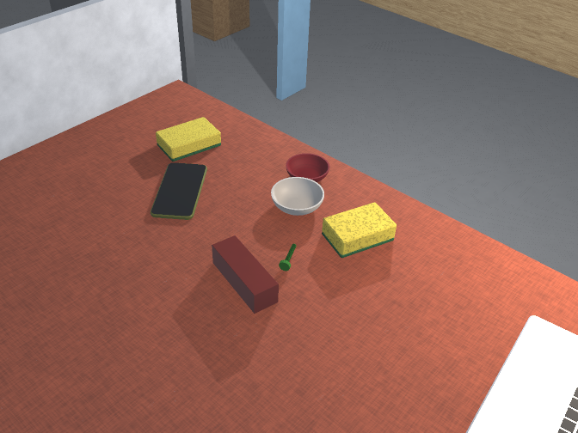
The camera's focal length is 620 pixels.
Of the block near 245,274 and the bowl near 308,167, which lies nearer to the camera? Answer: block
What's the distance from my viewpoint to the surface at 267,306 in cm? Digits only. Answer: 94.7
How far is the block near 245,274 away from the bolt near 285,262 in cm? Digits only. Answer: 8.4
